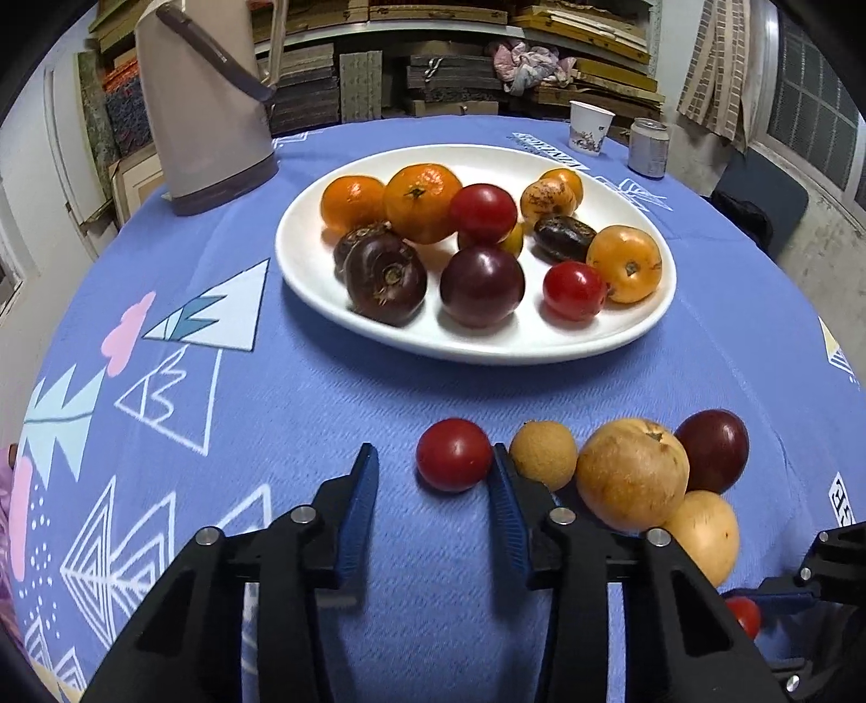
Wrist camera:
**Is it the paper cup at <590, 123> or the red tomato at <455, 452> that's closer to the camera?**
red tomato

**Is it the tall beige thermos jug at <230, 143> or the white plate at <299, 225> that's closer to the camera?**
white plate

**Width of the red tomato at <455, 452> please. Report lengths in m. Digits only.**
0.026

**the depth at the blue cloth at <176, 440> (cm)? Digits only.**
12.8

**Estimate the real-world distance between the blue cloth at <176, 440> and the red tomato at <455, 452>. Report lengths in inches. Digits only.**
5.5

